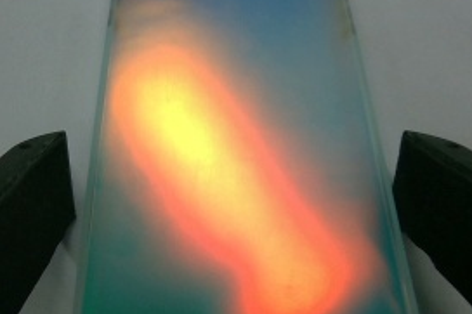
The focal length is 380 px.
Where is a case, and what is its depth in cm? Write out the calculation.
Pixel: (235, 144)
Edges: (96, 126), (373, 126)
Apparent size = 373 - 96 = 277 px
Physical size ≈ 7.0 cm
Depth = focal length * physical size / apparent size = 380 * 7.0 / 277 = 9.6 cm
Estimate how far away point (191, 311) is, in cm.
7.9
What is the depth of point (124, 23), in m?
0.108
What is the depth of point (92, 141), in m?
0.095
